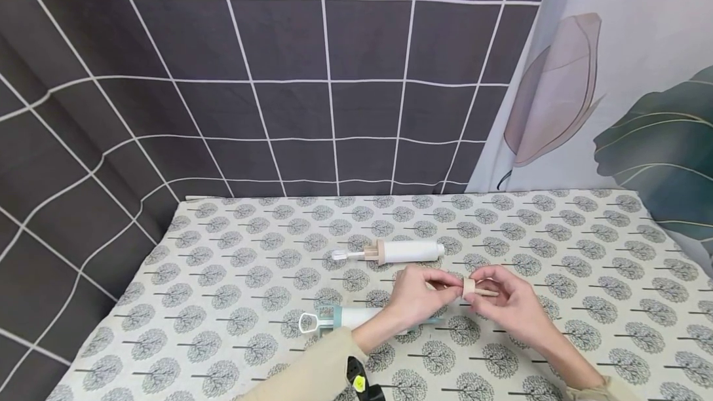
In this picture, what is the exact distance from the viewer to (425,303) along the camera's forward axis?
38.7cm

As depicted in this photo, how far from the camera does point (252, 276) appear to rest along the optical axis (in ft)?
1.88

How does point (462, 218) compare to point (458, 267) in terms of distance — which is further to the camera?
point (462, 218)

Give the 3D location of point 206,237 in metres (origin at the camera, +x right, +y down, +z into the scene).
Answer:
(-0.304, 0.084, 0.642)

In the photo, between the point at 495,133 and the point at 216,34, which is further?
the point at 495,133

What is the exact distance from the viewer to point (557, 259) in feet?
1.82

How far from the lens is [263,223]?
66.6 centimetres

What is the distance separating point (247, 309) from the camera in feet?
1.73

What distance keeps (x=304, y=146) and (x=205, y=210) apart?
28.5cm

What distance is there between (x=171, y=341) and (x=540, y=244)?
26.20 inches

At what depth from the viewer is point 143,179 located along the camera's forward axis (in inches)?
24.83

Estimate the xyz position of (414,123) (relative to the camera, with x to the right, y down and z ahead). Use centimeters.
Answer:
(11.0, -16.2, 57.7)

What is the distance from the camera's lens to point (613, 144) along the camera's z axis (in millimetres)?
593

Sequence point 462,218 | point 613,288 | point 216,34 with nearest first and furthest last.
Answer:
point 216,34 → point 613,288 → point 462,218

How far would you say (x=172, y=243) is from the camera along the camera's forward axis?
0.64 meters

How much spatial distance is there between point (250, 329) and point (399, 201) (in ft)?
1.31

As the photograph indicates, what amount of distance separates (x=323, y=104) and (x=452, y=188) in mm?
358

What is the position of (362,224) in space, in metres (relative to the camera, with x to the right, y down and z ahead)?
(0.013, 0.056, 0.651)

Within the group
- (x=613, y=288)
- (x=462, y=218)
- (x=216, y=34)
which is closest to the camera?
(x=216, y=34)

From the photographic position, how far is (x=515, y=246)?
58.2 centimetres

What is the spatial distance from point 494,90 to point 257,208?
545mm

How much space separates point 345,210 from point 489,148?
1.099 feet

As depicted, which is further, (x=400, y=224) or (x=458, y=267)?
(x=400, y=224)
